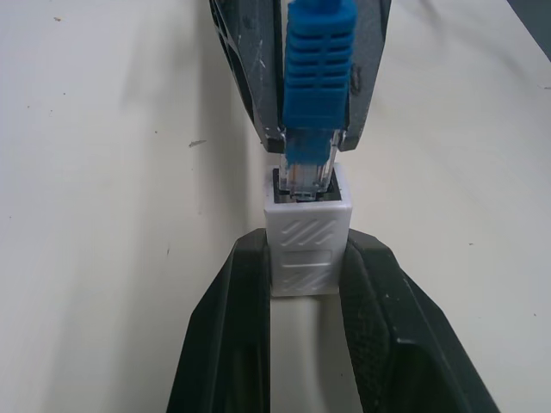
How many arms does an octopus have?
An octopus has eight arms.
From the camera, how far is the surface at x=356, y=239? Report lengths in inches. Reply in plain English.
Around 3.3 in.
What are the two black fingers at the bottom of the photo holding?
They are holding a small white plastic coupler.
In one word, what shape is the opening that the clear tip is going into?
Square
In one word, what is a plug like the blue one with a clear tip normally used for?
Networking
